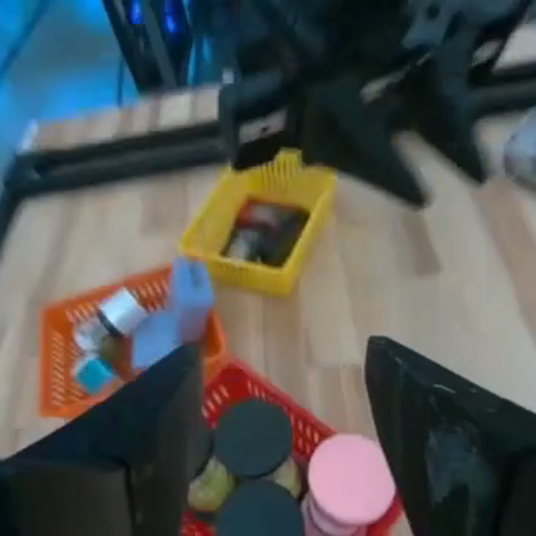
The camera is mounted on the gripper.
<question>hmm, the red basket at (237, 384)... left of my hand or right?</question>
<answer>Left.</answer>
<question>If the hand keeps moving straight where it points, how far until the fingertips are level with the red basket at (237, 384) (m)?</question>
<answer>Approximately 0.214 m.</answer>
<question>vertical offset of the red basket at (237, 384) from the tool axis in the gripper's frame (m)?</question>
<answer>Down by 0.147 m.</answer>
